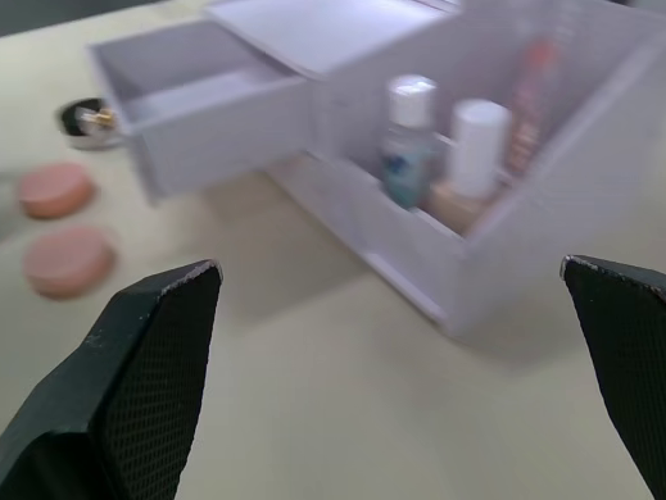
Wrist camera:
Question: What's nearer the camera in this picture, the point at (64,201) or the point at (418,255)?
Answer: the point at (418,255)

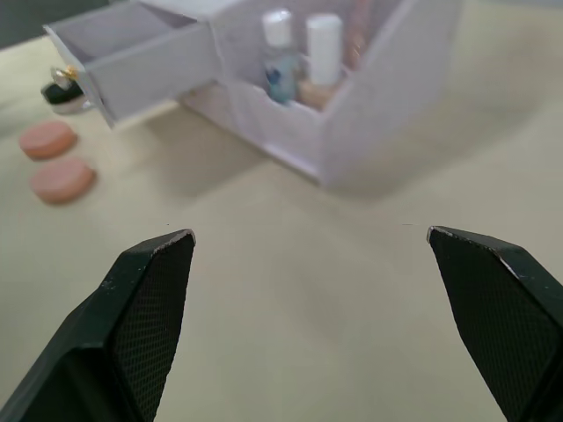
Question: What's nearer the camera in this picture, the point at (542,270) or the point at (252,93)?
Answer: the point at (542,270)

